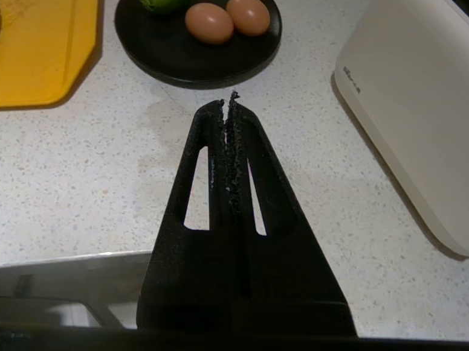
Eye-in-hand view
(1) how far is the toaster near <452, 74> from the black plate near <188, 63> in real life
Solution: 25.7 centimeters
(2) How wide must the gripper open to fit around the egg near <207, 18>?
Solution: 5.6 centimeters
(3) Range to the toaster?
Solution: 29.1 centimeters
